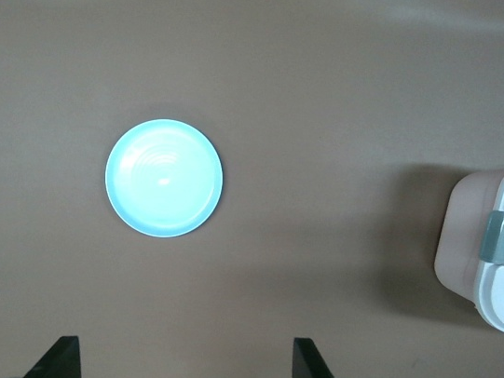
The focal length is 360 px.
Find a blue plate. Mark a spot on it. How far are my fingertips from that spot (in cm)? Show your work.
Where the fingertips would meet: pixel (186, 358), depth: about 16.4 cm
Blue plate: pixel (163, 175), depth: about 58.2 cm
Forward = object depth - fingertip depth = 58.2 - 16.4 = 41.8 cm
Right of the fingertips: about -6.3 cm
Down from the fingertips: about -13.7 cm
Straight-line distance = sqrt(forward^2 + right^2 + down^2) = sqrt(41.8^2 + (-6.3)^2 + (-13.7)^2) = 44.4 cm
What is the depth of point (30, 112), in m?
0.581
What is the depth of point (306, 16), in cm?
55.9
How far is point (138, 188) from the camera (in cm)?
58.4
